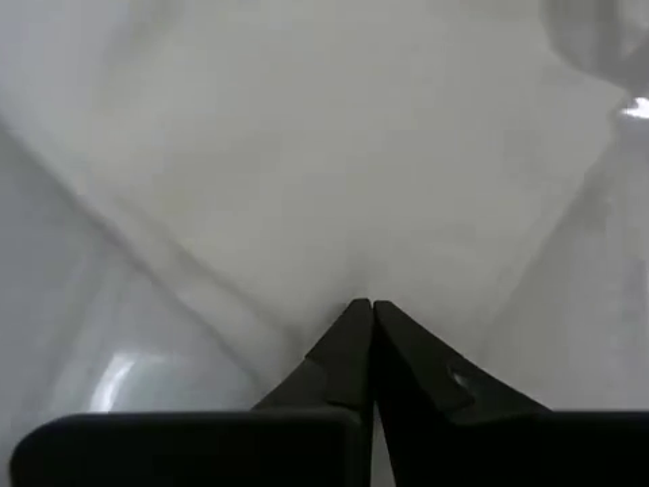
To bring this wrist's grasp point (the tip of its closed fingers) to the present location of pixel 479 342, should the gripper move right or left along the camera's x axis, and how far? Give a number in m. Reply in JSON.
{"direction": "right", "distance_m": 0.029}

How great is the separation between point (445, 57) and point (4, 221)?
130 mm

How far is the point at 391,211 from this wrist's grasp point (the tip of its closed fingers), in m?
0.03

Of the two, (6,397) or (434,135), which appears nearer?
(6,397)

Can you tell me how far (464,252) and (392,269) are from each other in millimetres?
21

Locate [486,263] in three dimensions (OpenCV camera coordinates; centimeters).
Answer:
(4.4, 0.5, 11.9)

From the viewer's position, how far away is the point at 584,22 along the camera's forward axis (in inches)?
6.17

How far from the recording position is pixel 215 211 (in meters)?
0.11

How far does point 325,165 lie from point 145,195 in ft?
0.15

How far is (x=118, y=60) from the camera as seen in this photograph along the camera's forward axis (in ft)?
0.38

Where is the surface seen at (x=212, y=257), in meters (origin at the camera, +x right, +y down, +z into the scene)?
(-0.027, 0.003, 0.107)

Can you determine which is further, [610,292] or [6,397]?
[610,292]

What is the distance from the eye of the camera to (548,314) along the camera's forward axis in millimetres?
123

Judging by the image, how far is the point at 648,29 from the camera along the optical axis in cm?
16.3

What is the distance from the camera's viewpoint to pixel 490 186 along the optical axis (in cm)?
12.6

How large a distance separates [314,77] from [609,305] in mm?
111

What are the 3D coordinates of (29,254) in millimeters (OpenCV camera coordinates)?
(-69, 3, 102)

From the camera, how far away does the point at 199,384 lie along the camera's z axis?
99mm

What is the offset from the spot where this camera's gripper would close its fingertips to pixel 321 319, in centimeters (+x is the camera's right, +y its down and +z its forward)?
(-1.2, -0.2, -0.1)

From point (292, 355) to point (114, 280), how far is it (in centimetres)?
4.5

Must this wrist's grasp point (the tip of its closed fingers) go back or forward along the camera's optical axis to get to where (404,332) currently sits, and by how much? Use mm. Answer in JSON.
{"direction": "back", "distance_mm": 24}

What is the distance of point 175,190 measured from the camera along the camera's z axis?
0.362 feet

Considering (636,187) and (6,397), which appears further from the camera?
(636,187)

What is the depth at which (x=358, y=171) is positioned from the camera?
0.12 metres
